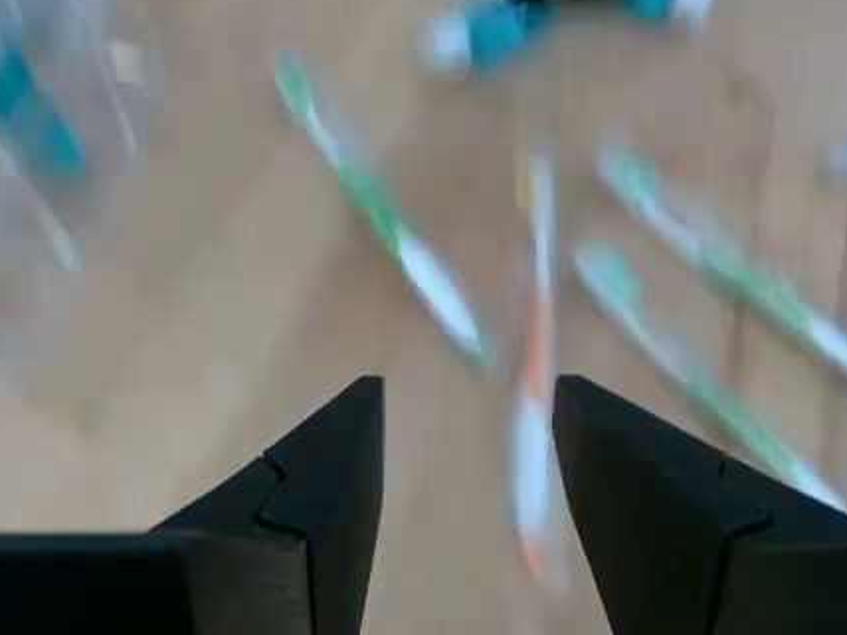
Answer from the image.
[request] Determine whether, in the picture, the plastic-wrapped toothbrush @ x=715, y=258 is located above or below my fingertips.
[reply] above
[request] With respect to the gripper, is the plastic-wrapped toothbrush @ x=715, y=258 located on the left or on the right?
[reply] right
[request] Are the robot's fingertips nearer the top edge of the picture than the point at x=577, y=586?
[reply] yes
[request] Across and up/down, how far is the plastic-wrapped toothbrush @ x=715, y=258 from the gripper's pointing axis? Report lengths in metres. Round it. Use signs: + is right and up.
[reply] (0.14, -0.04)
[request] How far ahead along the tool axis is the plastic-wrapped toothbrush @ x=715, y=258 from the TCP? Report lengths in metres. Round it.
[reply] 0.20
